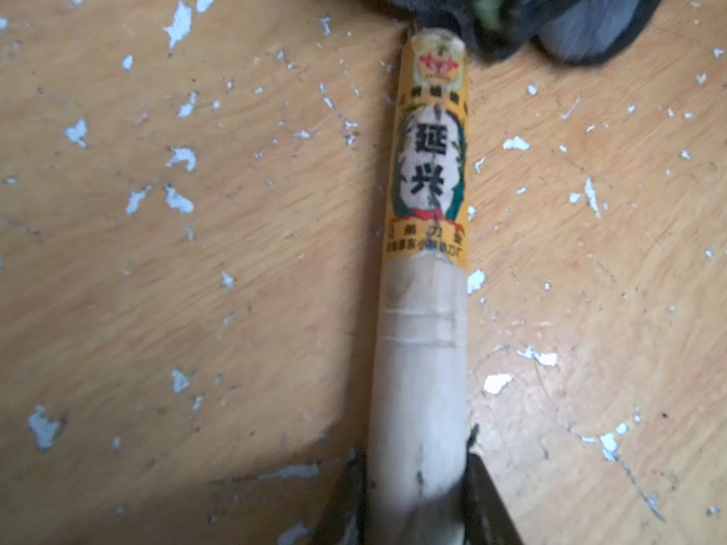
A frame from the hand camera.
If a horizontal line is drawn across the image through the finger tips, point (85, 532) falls below it.
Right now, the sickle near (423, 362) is 3 cm from the gripper tips.
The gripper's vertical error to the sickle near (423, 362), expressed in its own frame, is 3 cm up.
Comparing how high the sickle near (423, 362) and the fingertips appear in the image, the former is higher.
